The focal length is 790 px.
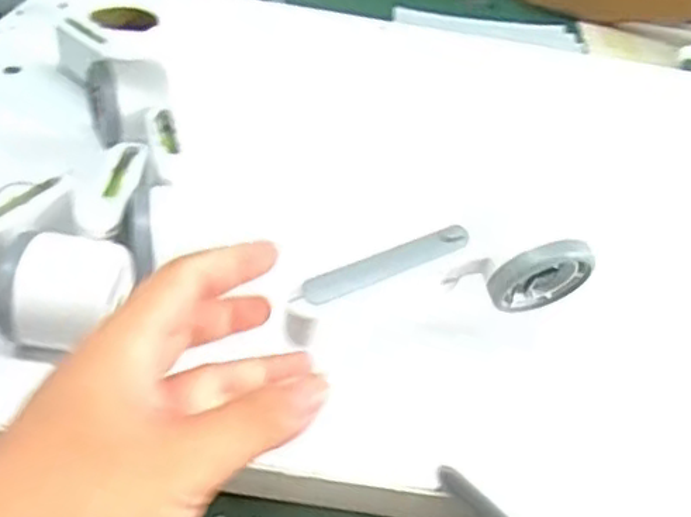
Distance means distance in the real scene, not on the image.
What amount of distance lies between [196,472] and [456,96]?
679mm

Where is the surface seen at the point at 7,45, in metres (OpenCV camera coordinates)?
(-0.297, -0.187, 0.714)

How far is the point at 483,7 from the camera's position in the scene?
1.088 meters

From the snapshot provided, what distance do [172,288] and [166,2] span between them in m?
0.640

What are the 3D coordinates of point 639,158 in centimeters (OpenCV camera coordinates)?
(31.4, -10.7, 83.4)

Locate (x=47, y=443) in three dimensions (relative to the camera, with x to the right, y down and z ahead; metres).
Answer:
(-0.091, 0.057, 0.246)

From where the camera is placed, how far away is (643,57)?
95.0 cm

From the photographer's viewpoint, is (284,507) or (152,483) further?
(284,507)

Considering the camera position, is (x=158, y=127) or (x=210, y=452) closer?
(x=210, y=452)

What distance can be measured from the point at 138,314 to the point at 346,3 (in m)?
0.776

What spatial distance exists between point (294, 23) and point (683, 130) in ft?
1.435

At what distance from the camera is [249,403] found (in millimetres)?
272

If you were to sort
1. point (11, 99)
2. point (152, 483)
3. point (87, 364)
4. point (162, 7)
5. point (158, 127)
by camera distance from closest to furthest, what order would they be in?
point (152, 483) → point (87, 364) → point (158, 127) → point (11, 99) → point (162, 7)

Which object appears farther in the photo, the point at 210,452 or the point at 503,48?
the point at 503,48

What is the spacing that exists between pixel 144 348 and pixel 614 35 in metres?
0.863

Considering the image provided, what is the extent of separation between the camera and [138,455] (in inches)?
9.67

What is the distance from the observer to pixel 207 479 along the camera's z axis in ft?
0.842

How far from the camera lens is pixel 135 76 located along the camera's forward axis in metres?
0.568

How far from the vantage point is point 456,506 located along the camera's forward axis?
0.372m

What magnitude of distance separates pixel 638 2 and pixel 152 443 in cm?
90.8

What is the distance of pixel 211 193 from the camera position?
498mm

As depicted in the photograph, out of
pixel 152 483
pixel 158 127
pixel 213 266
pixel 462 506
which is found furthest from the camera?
pixel 158 127

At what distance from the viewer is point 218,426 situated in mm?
263
